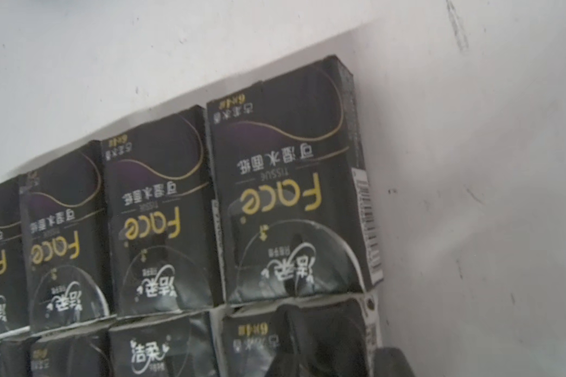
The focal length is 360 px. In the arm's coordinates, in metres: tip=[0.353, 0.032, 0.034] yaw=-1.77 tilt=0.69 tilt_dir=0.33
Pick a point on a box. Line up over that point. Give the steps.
Box: at (299, 232)
Going straight down, the gripper lands at: (320, 361)
Error right in the picture: about -0.006 m
Error up in the picture: about 0.030 m
Picture right, in the arm's axes = (cos(yaw), sin(yaw)) = (cos(-1.77), sin(-1.77)) = (-0.198, -0.980)
Picture up, in the arm's axes = (-sin(yaw), cos(yaw)) = (0.980, -0.198)
Move = error right * picture right + error up * picture up = -0.006 * (-0.198, -0.980) + 0.030 * (0.980, -0.198) = (0.031, 0.000) m
New position = tip + move = (0.353, 0.032) + (0.031, 0.000) = (0.384, 0.032) m
Length of the move = sqrt(0.031^2 + 0.000^2) = 0.031 m
Already lined up (within 0.02 m)? 0.031 >= 0.02, so no
